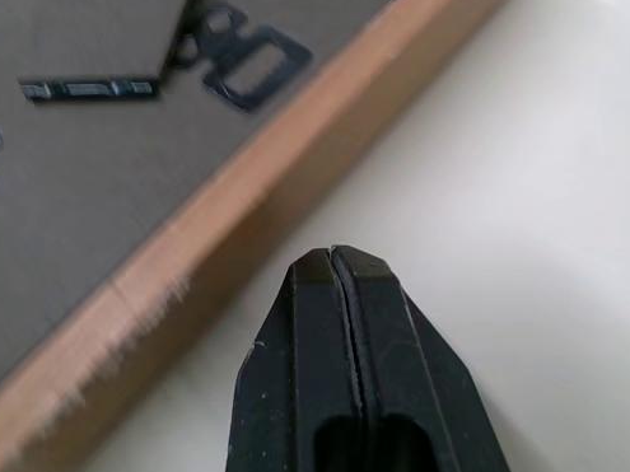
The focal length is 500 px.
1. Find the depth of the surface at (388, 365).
Approximately 63 millimetres.
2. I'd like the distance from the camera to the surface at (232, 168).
It's about 93 millimetres away.
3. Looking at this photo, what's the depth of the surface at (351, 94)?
Around 98 millimetres.
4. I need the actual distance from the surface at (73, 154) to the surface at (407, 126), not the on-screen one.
Roughly 80 millimetres in a straight line.
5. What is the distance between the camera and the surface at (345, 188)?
I'd estimate 122 millimetres.
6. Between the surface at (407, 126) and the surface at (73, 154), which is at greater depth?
Looks like the surface at (407, 126).
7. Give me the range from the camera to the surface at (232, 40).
It's roughly 118 millimetres from the lens.
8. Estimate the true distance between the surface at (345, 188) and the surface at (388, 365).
Estimated: 65 millimetres.
